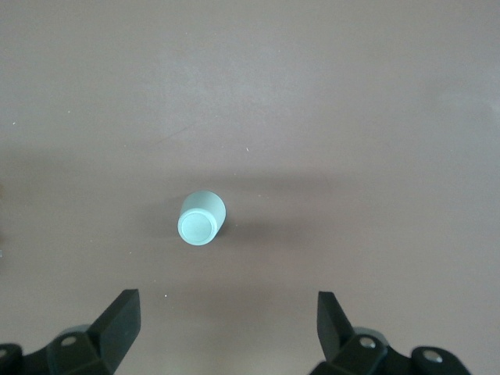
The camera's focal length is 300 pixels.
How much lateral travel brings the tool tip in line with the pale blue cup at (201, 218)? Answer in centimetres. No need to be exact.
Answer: 6 centimetres to the left
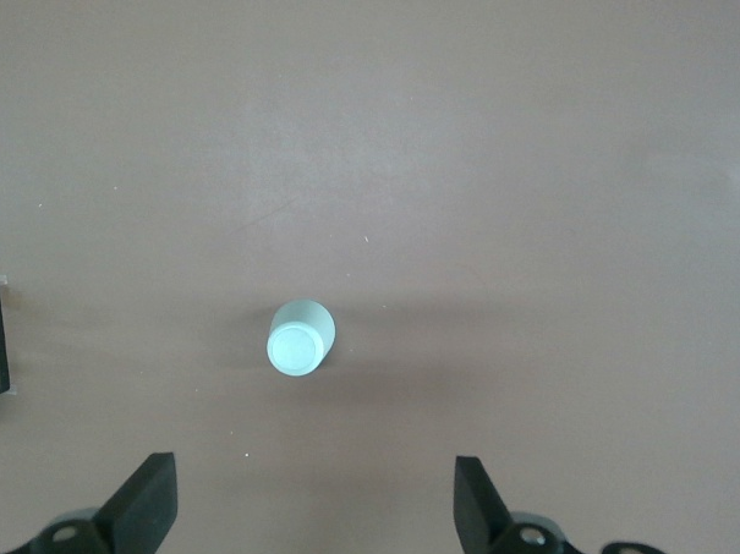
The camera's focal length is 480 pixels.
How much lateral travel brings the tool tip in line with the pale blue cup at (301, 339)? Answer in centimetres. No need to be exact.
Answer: 4 centimetres to the left
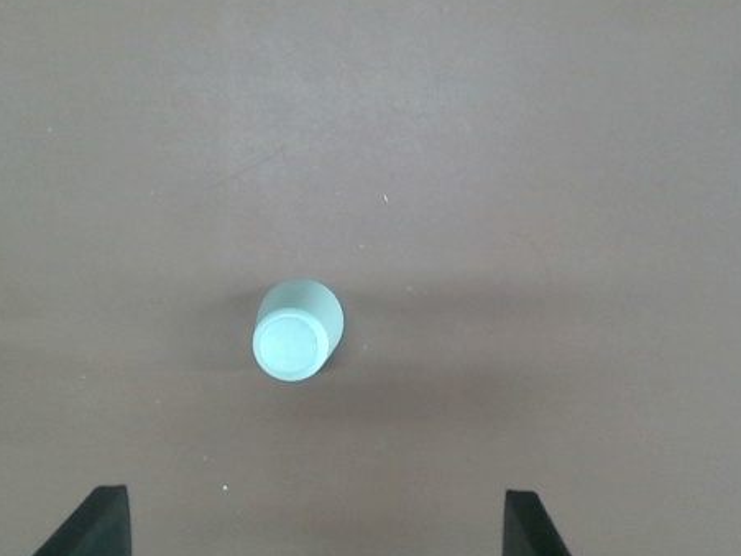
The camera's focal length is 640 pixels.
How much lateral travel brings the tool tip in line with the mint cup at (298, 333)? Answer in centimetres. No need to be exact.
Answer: 4 centimetres to the left
